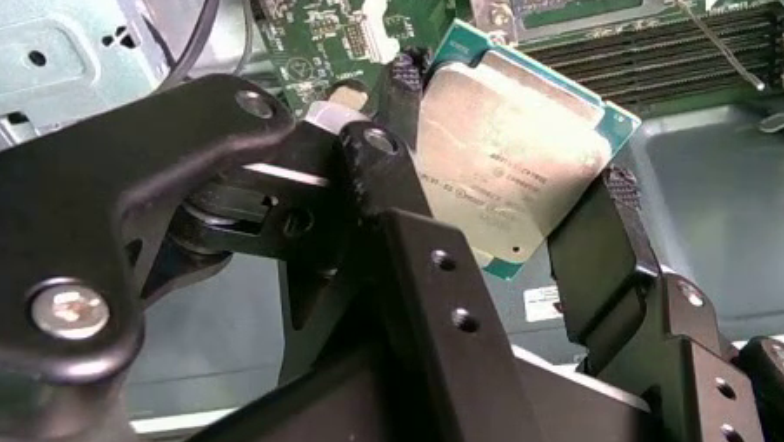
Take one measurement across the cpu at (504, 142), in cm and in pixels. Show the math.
Actual size: about 4.5 cm
Edge pixels: (423, 69), (574, 205)
Size in pixels = sqrt((574 - 423)^2 + (205 - 69)^2) = 203 px
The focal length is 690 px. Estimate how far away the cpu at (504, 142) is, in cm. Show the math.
Distance = focal length * actual size / size in pixels = 690 * 4.5 / 203 = 15.3 cm
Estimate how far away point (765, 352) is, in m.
0.112
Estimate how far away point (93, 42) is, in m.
0.228
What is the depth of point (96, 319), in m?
0.063
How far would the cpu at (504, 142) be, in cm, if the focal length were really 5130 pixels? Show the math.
Distance = focal length * actual size / size in pixels = 5130 * 4.5 / 203 = 113.7 cm
